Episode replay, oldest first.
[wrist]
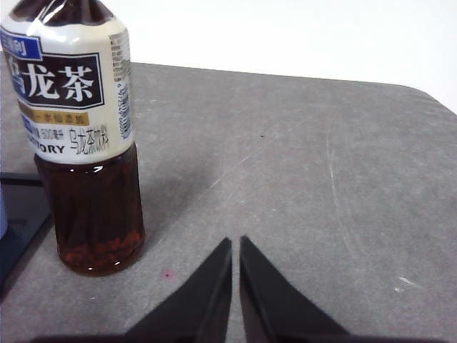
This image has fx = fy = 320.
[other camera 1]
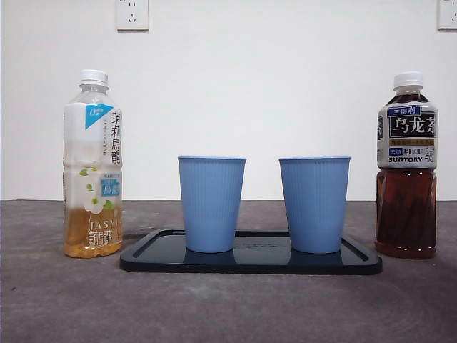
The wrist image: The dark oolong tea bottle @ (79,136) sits 17.7 centimeters from the camera.
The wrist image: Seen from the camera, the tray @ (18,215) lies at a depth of 27.7 centimeters.
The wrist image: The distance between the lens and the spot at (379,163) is 42.3 centimeters.
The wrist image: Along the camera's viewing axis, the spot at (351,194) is 36.0 centimeters out.
